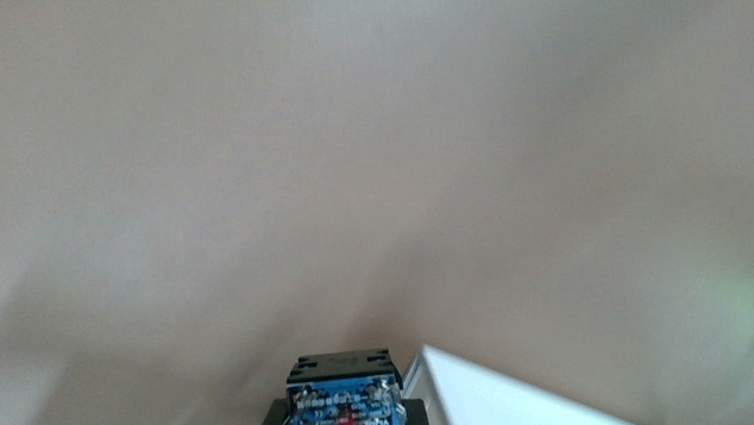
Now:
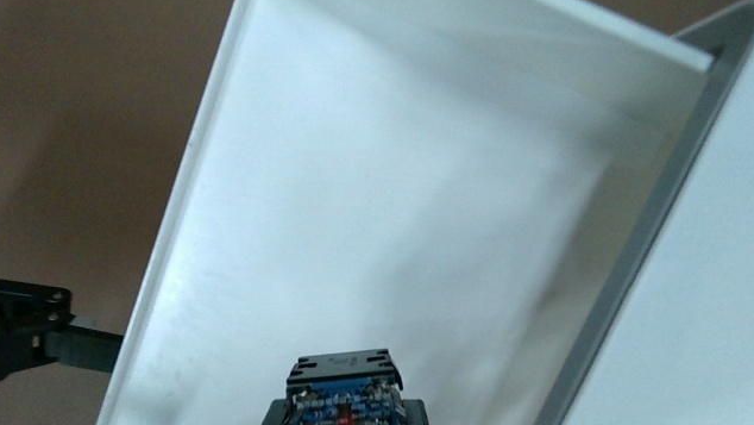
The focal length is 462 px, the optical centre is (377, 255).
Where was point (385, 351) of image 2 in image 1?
on the gripper
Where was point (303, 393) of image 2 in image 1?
moved
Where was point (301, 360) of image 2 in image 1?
on the gripper
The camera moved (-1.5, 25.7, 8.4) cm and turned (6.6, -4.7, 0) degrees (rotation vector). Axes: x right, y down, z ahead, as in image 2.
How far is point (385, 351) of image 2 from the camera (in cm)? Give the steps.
Match in image 1: it moves with the camera, so can't triangulate
Estimated depth ~ 15.6 cm
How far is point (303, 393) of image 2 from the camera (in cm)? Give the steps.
Match in image 1: it moved, so can't triangulate
Estimated depth ~ 13.3 cm
